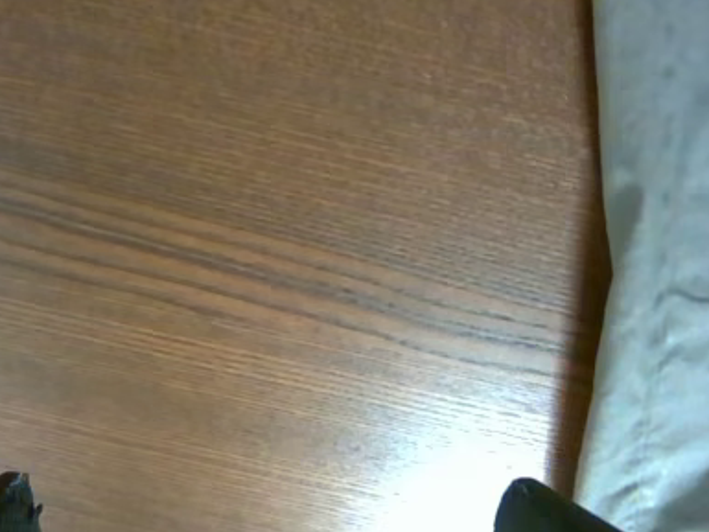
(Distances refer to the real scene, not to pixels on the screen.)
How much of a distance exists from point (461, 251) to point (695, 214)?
84mm

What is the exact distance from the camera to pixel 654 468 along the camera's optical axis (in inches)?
10.52

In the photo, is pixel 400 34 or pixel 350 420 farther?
pixel 350 420

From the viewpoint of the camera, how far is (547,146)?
236 millimetres

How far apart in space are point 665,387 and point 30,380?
262 mm

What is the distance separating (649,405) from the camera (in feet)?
0.834

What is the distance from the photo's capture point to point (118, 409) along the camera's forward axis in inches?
9.60

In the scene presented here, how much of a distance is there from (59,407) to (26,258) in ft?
0.219

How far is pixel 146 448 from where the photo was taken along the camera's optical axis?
24.9 cm

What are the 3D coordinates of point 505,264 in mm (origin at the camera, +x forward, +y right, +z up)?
(245, 58, 0)

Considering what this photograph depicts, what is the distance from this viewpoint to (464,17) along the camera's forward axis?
0.729 ft

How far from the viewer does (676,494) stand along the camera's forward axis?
0.270 meters

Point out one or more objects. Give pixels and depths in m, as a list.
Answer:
- brown wood-grain bench (181, 271): 0.233 m

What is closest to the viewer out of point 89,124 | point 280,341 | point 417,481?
point 89,124

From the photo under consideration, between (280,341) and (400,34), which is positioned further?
(280,341)

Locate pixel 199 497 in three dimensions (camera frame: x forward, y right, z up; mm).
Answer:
(257, -69, -104)

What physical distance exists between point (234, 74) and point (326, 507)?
0.186m

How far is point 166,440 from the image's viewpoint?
24.9 cm
